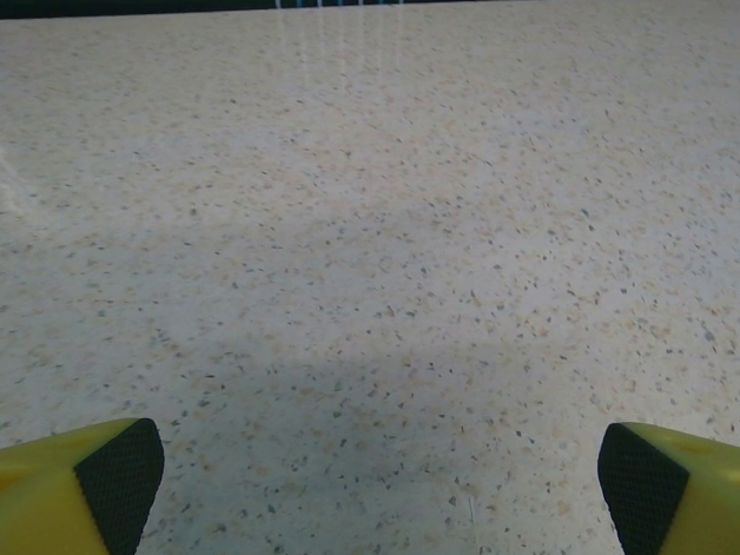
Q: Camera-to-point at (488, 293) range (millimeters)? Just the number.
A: 214
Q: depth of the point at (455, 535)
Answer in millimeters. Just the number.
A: 154
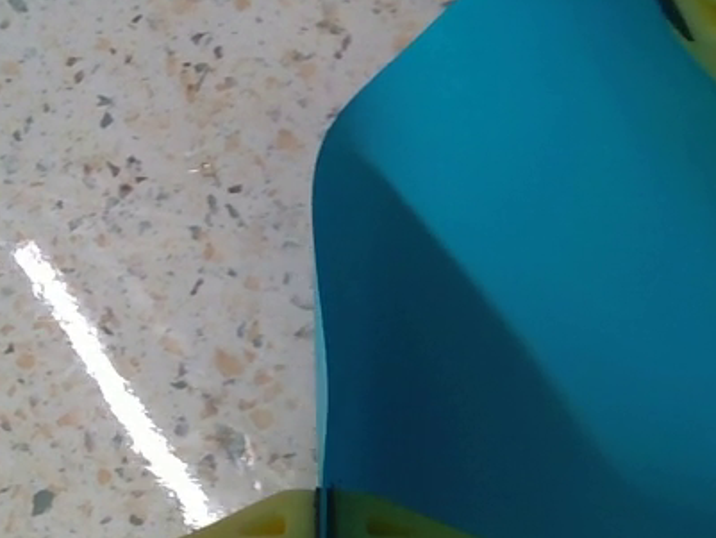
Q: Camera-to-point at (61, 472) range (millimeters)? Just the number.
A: 117
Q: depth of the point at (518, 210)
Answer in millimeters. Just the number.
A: 104
